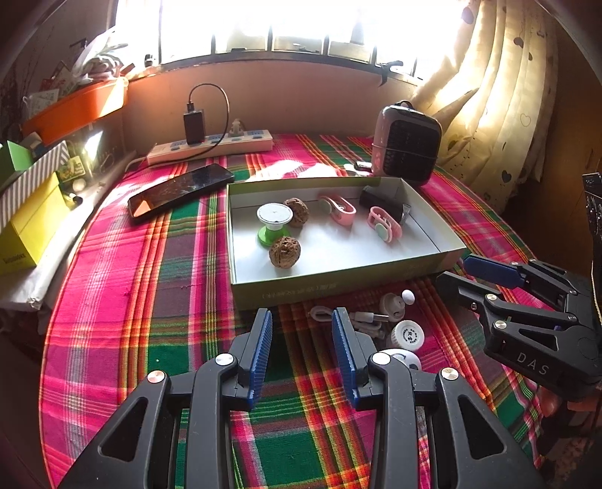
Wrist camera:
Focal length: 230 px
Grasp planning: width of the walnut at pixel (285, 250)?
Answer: Close to 27 mm.
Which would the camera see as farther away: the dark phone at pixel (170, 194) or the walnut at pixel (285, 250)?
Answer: Looks like the dark phone.
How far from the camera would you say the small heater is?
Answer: 302 mm or so.
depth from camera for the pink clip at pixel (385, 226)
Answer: About 249 mm from the camera.
